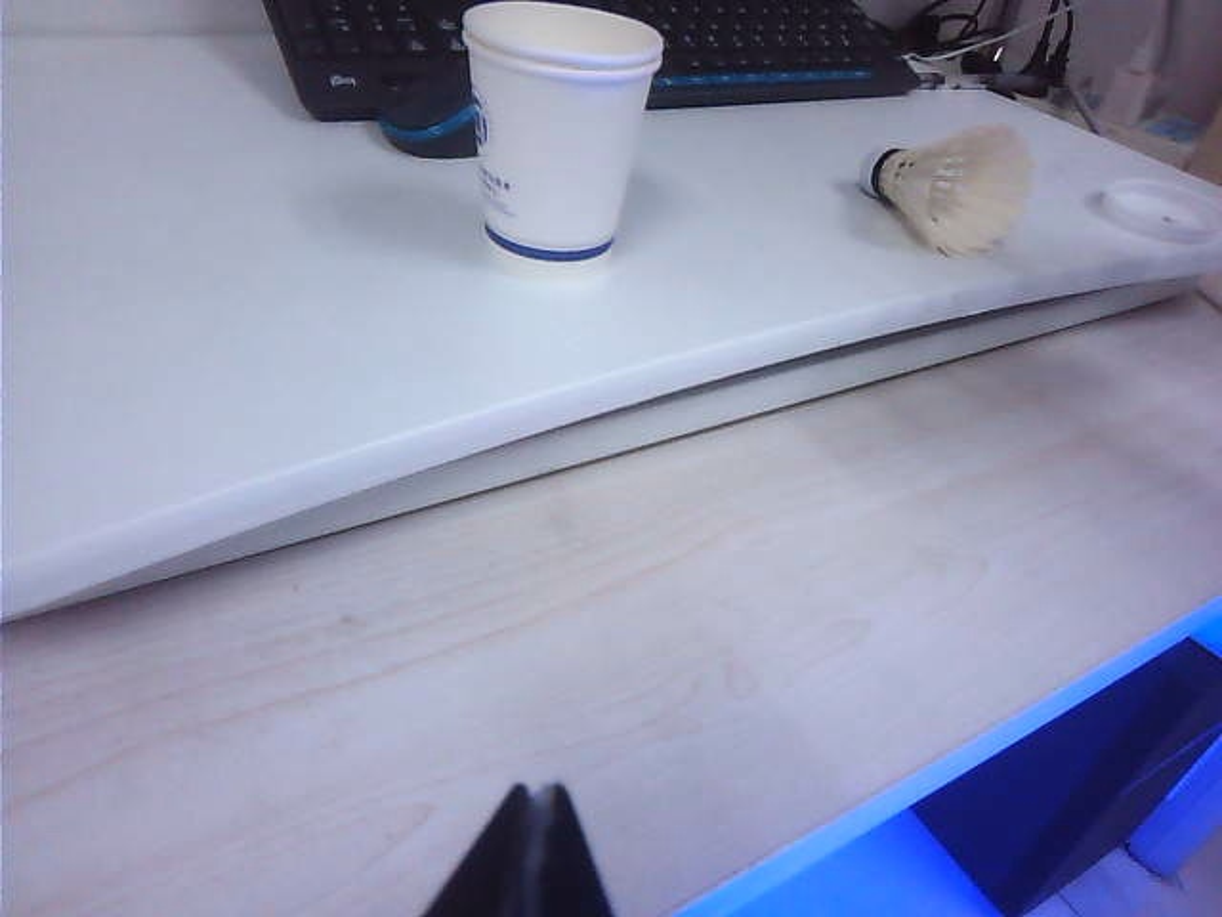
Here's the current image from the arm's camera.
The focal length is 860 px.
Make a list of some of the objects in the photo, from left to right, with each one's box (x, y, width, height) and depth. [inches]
1. black keyboard: [263, 0, 655, 120], 19.0 in
2. black computer mouse: [378, 57, 97, 102], 17.3 in
3. white paper cup: [464, 0, 199, 262], 11.8 in
4. shuttlecock: [861, 126, 170, 130], 17.3 in
5. white plastic lid: [1100, 180, 122, 63], 19.0 in

